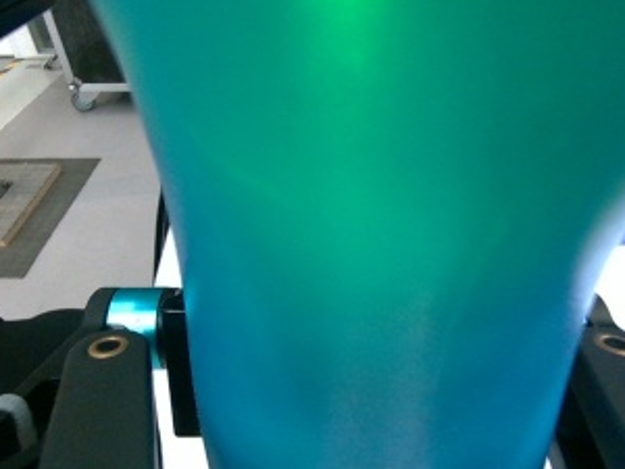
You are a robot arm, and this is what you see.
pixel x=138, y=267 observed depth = 1.21 metres
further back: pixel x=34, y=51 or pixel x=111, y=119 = pixel x=34, y=51
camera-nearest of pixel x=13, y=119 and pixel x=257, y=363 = pixel x=257, y=363
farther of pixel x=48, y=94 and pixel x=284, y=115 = pixel x=48, y=94
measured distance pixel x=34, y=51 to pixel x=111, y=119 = 1.01 metres
